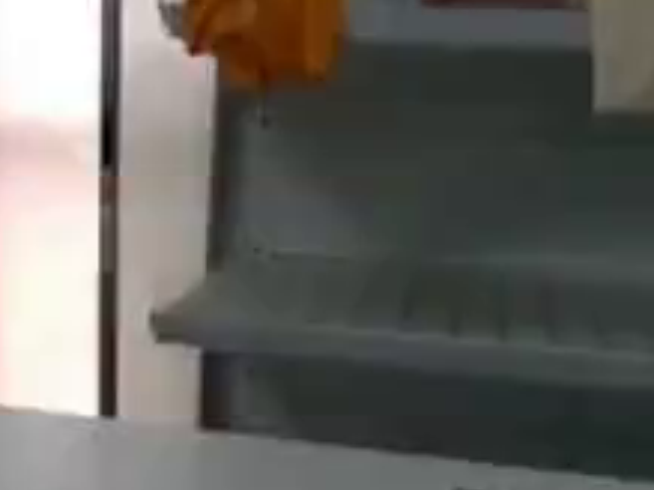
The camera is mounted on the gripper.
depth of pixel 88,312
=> The camera is separated from pixel 88,312 by 187 cm.
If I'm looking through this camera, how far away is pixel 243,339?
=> The distance from the camera to pixel 243,339 comes out to 117 cm.
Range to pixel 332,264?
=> The estimated depth of pixel 332,264 from the camera is 149 cm.
